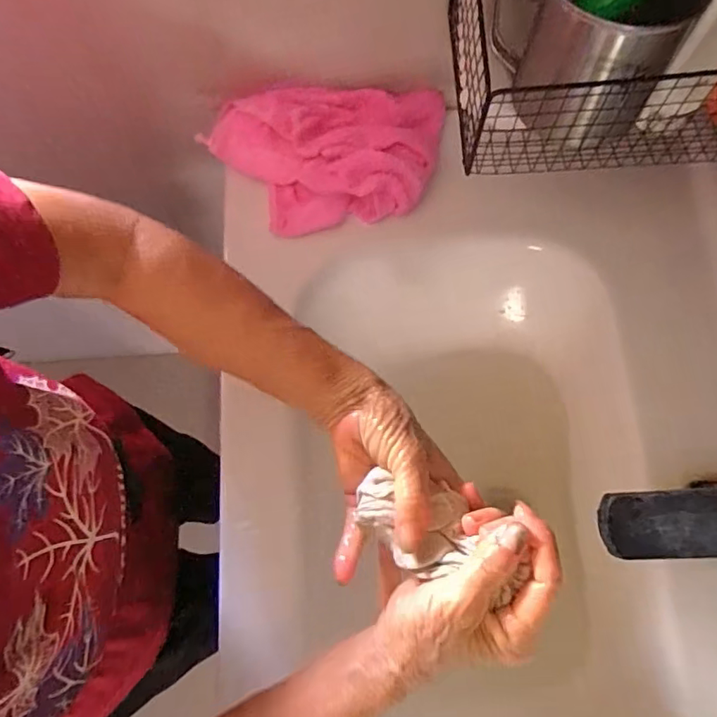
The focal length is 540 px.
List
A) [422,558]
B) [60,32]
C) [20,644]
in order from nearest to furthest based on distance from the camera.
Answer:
1. [20,644]
2. [422,558]
3. [60,32]

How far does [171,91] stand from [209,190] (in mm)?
129

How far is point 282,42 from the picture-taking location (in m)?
0.478

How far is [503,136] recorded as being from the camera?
0.352 m

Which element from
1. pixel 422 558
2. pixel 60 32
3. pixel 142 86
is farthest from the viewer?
pixel 142 86

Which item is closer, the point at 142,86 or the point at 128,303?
the point at 128,303

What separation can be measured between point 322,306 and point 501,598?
1.099 feet

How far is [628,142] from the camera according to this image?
0.364 m

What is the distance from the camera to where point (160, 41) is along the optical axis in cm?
45.4

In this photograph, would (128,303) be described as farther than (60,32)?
No

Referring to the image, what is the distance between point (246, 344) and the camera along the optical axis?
0.355 m

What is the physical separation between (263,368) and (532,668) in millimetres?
385

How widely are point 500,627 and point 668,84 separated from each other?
0.330 metres

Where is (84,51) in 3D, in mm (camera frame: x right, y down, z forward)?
(-231, -260, 452)

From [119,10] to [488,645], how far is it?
0.518m

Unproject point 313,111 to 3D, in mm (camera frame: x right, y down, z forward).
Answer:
(-42, -230, 499)

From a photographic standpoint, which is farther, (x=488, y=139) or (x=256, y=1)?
(x=256, y=1)

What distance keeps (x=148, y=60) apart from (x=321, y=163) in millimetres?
172

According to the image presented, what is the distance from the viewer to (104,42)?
44.7cm

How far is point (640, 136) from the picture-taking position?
0.359 metres

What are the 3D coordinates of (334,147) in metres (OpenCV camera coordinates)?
(-0.022, -0.191, 0.484)

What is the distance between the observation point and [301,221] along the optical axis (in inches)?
20.14

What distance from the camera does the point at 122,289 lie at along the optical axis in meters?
0.328
